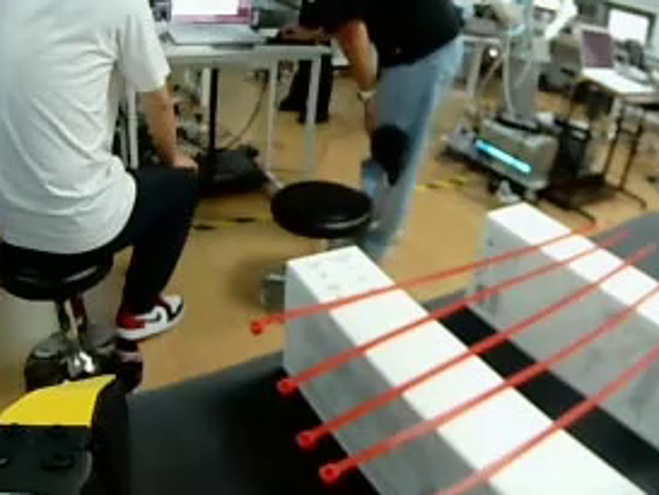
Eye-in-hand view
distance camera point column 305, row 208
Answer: 156 cm
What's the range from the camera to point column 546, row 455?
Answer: 24 cm
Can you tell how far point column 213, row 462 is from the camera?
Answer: 34 cm
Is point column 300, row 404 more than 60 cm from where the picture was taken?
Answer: no
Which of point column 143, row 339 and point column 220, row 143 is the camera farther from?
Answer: point column 220, row 143
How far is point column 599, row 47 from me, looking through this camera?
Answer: 225 cm
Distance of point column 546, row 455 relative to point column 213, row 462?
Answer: 23 cm
